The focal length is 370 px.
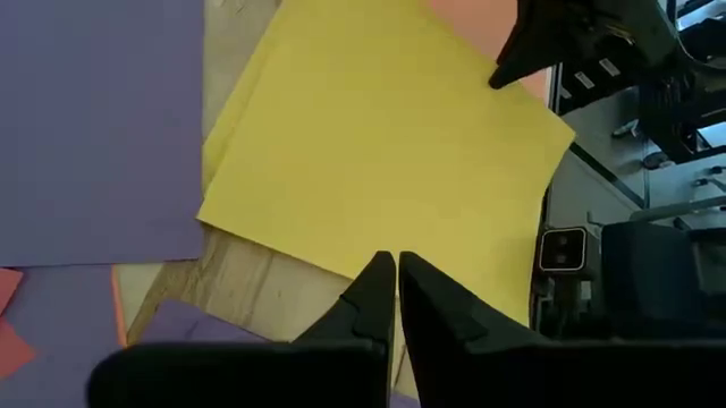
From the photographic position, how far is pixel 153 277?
0.21 m

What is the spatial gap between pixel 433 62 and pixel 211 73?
0.21 meters

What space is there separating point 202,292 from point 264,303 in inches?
1.51

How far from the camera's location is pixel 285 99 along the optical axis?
0.27m

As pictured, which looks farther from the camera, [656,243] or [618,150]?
[618,150]

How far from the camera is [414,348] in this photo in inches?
3.38

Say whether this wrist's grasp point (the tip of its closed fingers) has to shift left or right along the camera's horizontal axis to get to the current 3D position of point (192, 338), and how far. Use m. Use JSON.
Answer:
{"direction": "left", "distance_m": 0.110}

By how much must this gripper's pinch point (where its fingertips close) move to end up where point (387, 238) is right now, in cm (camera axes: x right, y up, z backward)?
(0.7, -0.5, -18.1)

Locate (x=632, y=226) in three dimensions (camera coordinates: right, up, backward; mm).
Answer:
(756, -53, -1032)

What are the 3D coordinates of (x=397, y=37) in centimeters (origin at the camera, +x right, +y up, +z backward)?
(3.0, 15.9, -34.3)

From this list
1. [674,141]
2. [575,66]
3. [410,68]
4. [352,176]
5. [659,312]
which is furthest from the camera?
[674,141]

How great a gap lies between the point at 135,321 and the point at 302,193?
125mm

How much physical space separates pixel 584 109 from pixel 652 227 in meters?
1.22

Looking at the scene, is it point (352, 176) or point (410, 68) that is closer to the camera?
point (352, 176)

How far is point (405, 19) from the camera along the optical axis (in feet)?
1.16

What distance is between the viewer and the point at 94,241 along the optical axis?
0.20m

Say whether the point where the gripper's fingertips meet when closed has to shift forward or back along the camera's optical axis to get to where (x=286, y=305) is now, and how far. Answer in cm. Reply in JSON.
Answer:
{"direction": "forward", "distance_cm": 13.1}

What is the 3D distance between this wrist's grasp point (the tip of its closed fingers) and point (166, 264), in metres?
0.16

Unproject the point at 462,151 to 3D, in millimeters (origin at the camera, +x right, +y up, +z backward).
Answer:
(93, 55, -355)

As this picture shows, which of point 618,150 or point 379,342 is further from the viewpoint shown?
point 618,150

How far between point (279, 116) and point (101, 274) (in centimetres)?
14.7

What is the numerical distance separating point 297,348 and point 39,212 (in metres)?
0.22

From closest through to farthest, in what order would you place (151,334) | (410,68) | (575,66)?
(151,334), (410,68), (575,66)

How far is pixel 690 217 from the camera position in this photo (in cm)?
123.3

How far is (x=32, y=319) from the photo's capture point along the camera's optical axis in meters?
0.18

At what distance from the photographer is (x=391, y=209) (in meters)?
0.30

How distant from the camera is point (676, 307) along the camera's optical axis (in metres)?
1.06
